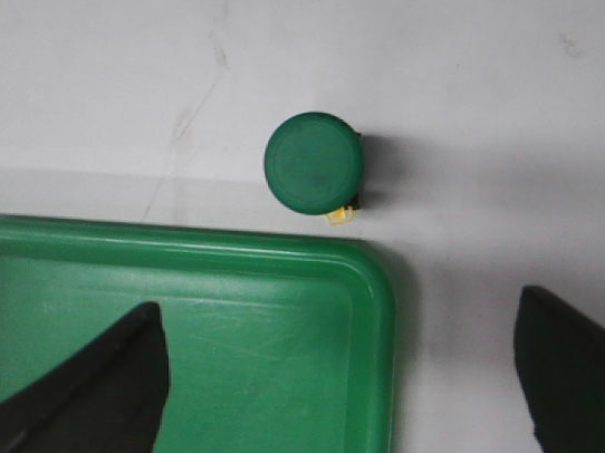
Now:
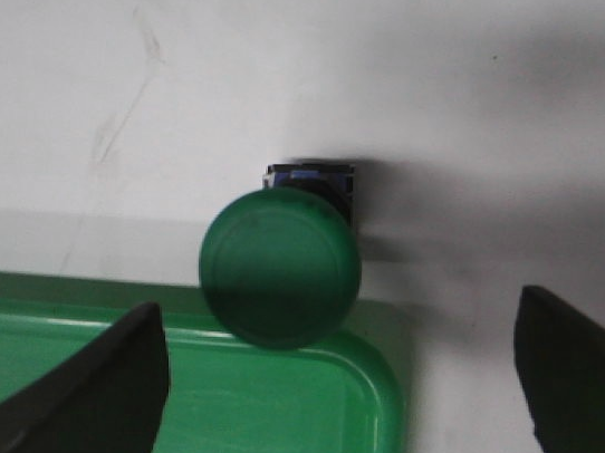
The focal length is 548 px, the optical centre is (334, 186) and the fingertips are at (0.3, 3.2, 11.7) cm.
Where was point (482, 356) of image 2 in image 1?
[456, 283]
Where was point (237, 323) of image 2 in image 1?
[287, 192]
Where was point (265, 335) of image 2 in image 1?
[303, 200]
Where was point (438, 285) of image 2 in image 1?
[422, 227]
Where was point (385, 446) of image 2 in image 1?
[382, 332]
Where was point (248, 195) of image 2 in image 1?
[296, 116]
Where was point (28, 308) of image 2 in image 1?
[120, 233]
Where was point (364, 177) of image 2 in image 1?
[369, 147]
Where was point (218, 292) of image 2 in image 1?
[276, 174]
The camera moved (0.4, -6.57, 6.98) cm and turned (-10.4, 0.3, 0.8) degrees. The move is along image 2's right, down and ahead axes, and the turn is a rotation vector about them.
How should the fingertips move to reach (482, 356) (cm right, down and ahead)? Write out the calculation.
In image 1: (456, 283)
Lens distortion: small
With the camera's turn undone = (456, 283) rotated by (10.4, -0.3, -0.8) degrees = (452, 181)
Parallax in y = 181 − 356 = -175 px
Pixels from centre = 181 − 186 = -5 px
Depth = (focal length × move down − pixels from centre × move ahead) / parallax = (548 × (-6.57) − (-5) × 6.98) / (-175) = (-3600.36 − (-34.9)) / (-175) = -3565.46 / (-175) = 20.4 cm
Right of the camera = (x − centre x) × depth / focal length = (482 − 334) × 20.4 / 548 = 5.5 cm
Down from the camera = (y − centre y) × depth / focal length = (356 − 186) × 20.4 / 548 = 6.3 cm
From the fingertips = (right, down, depth) − fingertips = (5.5, 6.3, 20.4) − (0.3, 3.2, 11.7) = (5.2, 3.1, 8.7) cm
Would the fingertips close on that exact spot? no
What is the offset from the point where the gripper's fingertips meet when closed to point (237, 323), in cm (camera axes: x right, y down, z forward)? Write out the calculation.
In image 1: (287, 192)
Lens distortion: small
With the camera's turn undone = (287, 192) rotated by (10.4, -0.3, -0.8) degrees = (283, 92)
Parallax in y = 92 − 323 = -231 px
Pixels from centre = 92 − 186 = -94 px
Depth = (focal length × move down − pixels from centre × move ahead) / parallax = (548 × (-6.57) − (-94) × 6.98) / (-231) = (-3600.36 − (-656.12)) / (-231) = -2944.24 / (-231) = 12.7 cm
Right of the camera = (x − centre x) × depth / focal length = (237 − 334) × 12.7 / 548 = -2.2 cm
Down from the camera = (y − centre y) × depth / focal length = (323 − 186) × 12.7 / 548 = 3.2 cm
From the fingertips = (right, down, depth) − fingertips = (-2.2, 3.2, 12.7) − (0.3, 3.2, 11.7) = (-2.5, 0.0, 1.0) cm
Would the fingertips close on that exact spot? maybe
